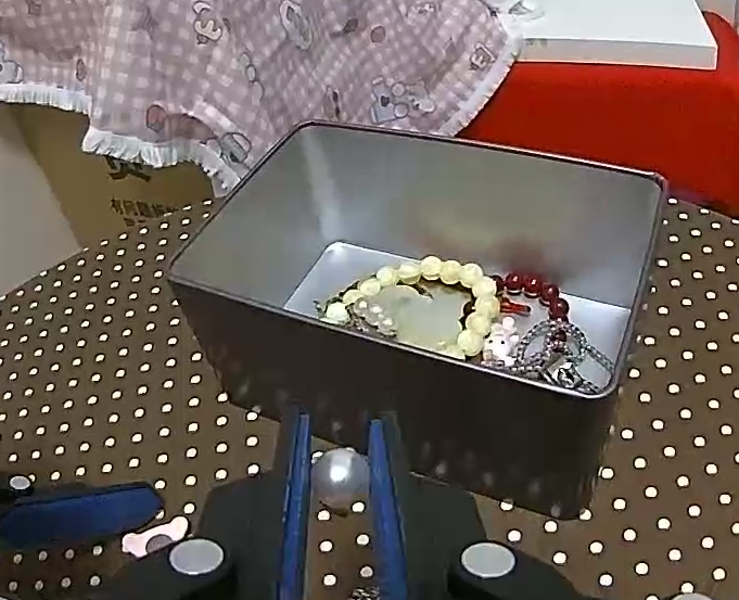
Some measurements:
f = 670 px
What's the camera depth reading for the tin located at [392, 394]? The tin located at [392, 394] has a depth from the camera of 19.1 cm.
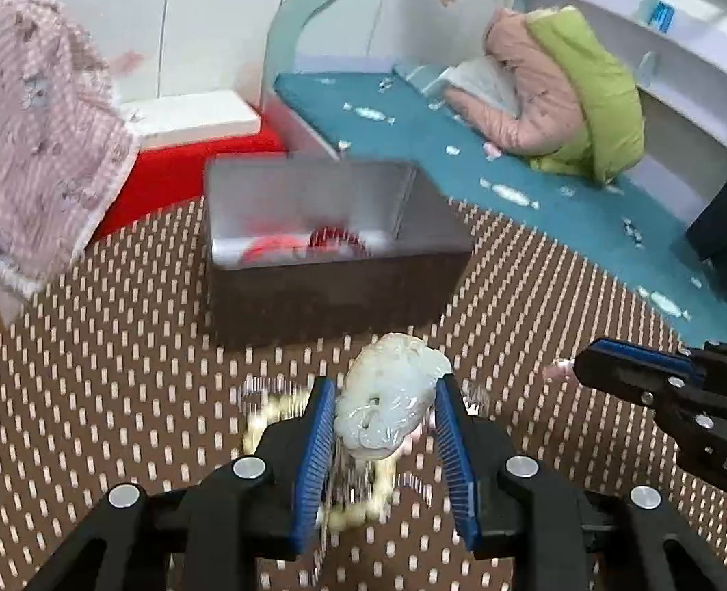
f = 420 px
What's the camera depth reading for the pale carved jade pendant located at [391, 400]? The pale carved jade pendant located at [391, 400] has a depth from the camera of 12.2 cm.
